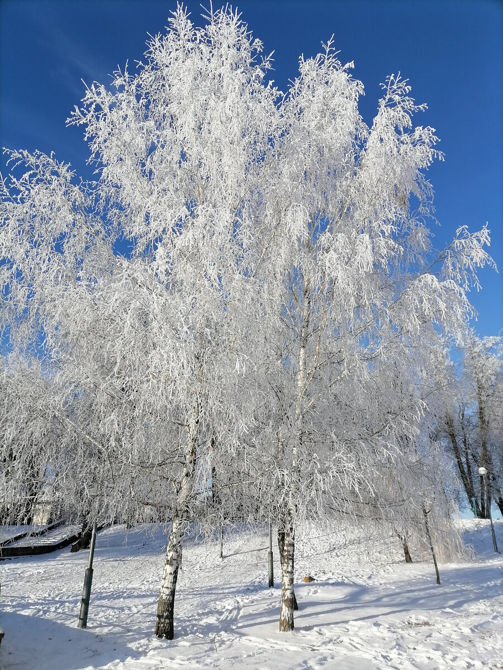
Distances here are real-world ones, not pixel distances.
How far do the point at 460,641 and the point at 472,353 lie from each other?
1741 cm

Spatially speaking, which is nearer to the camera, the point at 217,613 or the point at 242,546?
the point at 217,613

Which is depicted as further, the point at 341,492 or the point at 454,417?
the point at 454,417

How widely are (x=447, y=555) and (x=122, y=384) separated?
40.9 feet

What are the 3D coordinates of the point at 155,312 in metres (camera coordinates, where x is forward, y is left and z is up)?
(5.24, 1.20, 0.27)

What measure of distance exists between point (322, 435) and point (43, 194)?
579 centimetres

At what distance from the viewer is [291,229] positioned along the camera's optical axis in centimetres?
676

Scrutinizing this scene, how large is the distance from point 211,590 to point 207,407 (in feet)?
21.9

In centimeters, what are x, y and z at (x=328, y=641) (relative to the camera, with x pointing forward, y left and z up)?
(601, -110, -438)

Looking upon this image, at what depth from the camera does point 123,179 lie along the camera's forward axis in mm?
7133

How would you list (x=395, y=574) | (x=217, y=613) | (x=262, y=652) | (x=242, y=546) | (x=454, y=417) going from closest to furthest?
(x=262, y=652) → (x=217, y=613) → (x=395, y=574) → (x=242, y=546) → (x=454, y=417)

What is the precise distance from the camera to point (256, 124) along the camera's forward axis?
24.3ft

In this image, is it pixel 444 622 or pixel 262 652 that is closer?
pixel 262 652

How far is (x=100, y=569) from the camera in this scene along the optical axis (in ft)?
44.3

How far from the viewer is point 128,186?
721 cm

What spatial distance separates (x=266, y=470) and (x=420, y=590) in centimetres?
644

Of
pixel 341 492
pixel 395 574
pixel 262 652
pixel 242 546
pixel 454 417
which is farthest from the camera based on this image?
pixel 454 417

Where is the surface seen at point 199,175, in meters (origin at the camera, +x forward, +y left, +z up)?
(7.57, 0.93, 2.86)

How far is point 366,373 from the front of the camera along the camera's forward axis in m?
6.03

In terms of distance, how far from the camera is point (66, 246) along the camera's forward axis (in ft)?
22.6

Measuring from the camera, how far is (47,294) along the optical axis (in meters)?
6.16

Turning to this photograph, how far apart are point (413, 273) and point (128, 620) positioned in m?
7.81

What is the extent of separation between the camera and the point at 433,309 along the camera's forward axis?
627 cm
